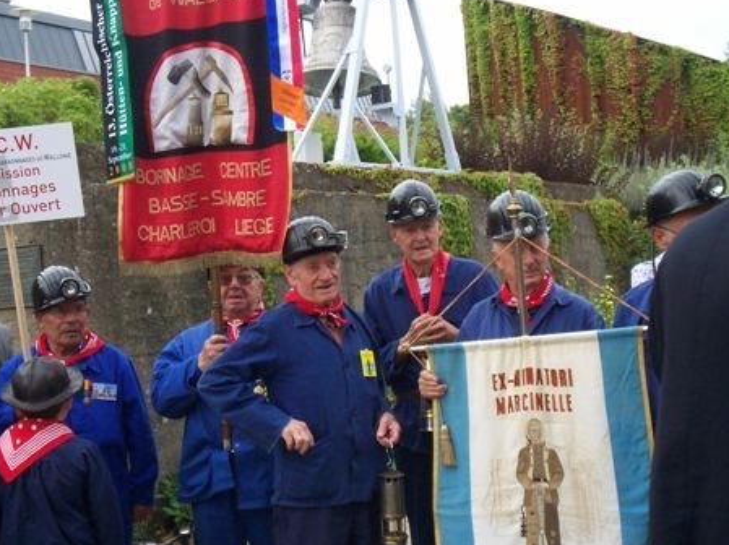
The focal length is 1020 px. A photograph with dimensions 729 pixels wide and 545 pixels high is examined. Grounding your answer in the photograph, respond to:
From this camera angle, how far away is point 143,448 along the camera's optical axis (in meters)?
4.84

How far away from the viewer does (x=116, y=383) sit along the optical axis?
4.78 m

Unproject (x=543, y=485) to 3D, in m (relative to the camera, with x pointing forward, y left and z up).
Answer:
(3.79, -0.66, -0.79)

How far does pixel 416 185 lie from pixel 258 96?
3.16 feet

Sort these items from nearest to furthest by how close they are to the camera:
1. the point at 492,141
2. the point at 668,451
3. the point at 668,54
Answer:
the point at 668,451 < the point at 492,141 < the point at 668,54

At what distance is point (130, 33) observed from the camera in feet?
14.8

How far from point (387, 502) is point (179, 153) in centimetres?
176

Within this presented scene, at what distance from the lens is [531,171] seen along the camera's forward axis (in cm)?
1437

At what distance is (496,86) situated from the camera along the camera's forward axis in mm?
24652

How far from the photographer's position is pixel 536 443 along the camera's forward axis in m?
3.83

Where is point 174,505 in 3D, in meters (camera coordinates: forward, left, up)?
(7.45, 1.40, -1.72)

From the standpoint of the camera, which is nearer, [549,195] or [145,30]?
[145,30]

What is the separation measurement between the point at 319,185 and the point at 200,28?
507cm

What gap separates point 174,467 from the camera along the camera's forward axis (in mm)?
7751

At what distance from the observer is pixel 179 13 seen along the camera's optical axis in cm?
450

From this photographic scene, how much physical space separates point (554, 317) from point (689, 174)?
2.83 feet

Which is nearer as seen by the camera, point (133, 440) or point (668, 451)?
point (668, 451)

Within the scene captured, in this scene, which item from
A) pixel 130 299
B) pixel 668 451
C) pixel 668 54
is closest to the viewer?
pixel 668 451

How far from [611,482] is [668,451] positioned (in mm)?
881

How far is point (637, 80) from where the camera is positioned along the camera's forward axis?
73.6 ft

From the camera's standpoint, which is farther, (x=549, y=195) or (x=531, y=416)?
(x=549, y=195)

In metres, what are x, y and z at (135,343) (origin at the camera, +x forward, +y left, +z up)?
(7.63, 1.73, -0.53)

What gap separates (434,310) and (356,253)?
15.2 feet
